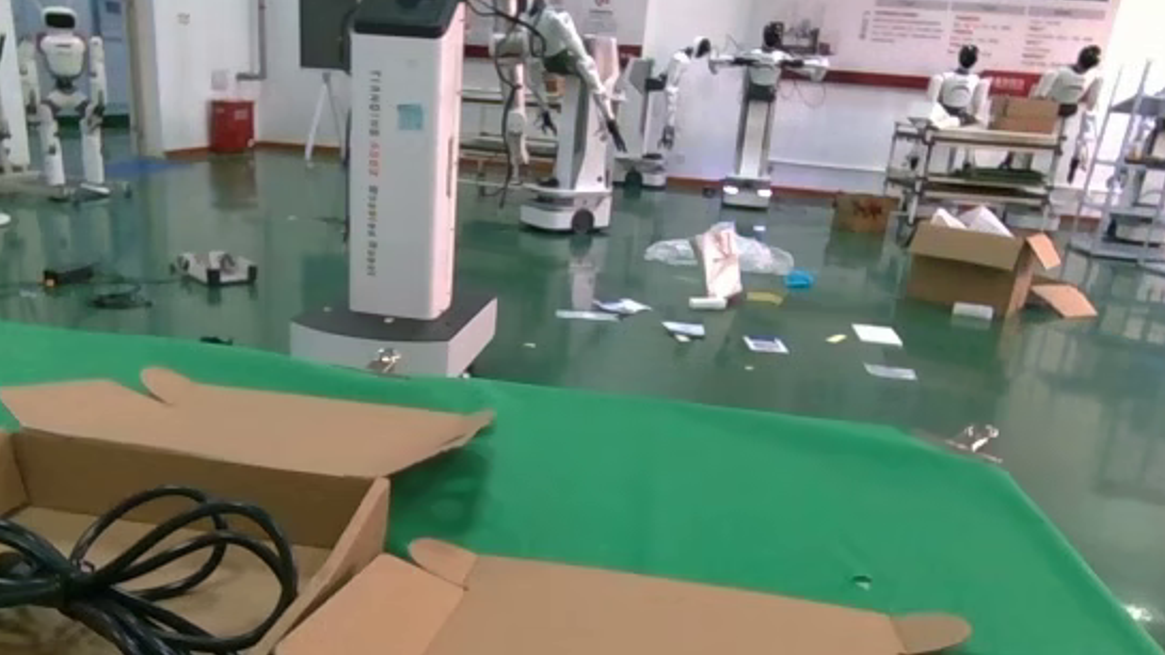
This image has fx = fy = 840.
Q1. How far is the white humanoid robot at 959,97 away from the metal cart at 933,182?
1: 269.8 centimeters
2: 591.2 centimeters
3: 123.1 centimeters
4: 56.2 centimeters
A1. 4: 56.2 centimeters

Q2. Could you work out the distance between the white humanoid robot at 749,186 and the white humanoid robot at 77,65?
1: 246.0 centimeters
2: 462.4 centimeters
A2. 2: 462.4 centimeters

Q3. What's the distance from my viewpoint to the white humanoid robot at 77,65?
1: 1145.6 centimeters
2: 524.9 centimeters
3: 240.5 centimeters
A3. 2: 524.9 centimeters

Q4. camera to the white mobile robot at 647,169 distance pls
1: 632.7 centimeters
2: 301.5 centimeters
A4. 1: 632.7 centimeters

